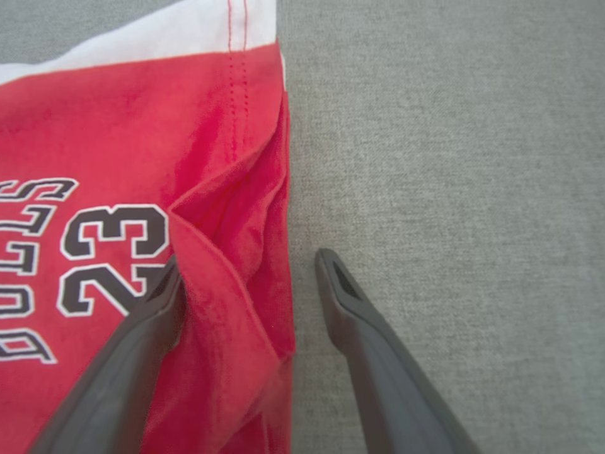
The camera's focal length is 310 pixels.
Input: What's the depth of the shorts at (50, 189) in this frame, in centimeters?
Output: 11.1 cm
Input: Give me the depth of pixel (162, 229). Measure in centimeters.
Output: 10.9 cm
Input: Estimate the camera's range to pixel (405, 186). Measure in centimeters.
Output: 11.9 cm
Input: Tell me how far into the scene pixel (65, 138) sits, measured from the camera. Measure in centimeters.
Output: 11.9 cm
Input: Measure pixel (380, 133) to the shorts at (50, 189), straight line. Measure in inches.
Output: 5.2 in
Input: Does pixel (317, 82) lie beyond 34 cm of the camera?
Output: no
